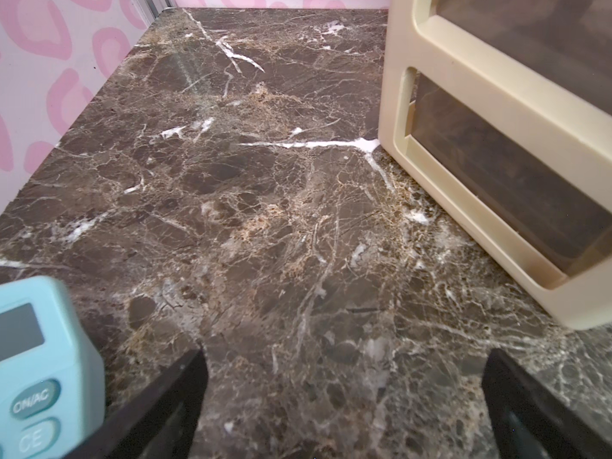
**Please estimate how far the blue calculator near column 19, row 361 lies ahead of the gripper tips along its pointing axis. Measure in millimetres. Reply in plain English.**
Approximately 21 millimeters.

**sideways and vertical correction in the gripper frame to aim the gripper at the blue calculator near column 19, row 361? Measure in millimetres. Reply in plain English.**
Move the gripper 141 millimeters left and 28 millimeters down.

